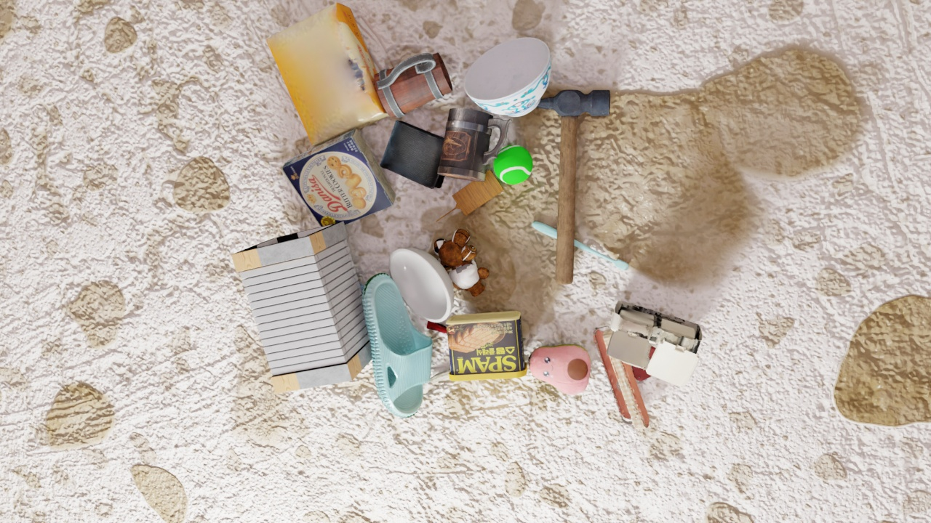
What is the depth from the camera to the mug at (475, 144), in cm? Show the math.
Edge pixels: (481, 110), (467, 180)
Actual span across the line of sight ≈ 11.9 cm
Span in pixels = √((481 - 467)² + (180 - 110)²) = 71 px
Focal length ≈ 670 px
Depth = focal length · actual span / span in pixels = 670 · 11.9 / 71 = 112.3 cm
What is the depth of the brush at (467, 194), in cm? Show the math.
Edge pixels: (437, 220), (497, 179)
Actual span across the line of sight ≈ 12.7 cm
Span in pixels = √((497 - 437)² + (220 - 179)²) = 73 px
Depth = focal length · actual span / span in pixels = 670 · 12.7 / 73 = 116.6 cm
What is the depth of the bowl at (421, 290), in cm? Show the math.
Edge pixels: (402, 248), (442, 322)
Actual span across the line of sight ≈ 14.9 cm
Span in pixels = √((442 - 402)² + (322 - 248)²) = 84 px
Depth = focal length · actual span / span in pixels = 670 · 14.9 / 84 = 118.8 cm
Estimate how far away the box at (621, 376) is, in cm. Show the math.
Edge pixels: (603, 327), (638, 423)
Actual span across the line of sight ≈ 17.7 cm
Span in pixels = √((638 - 603)² + (423 - 327)²) = 102 px
Depth = focal length · actual span / span in pixels = 670 · 17.7 / 102 = 116.3 cm
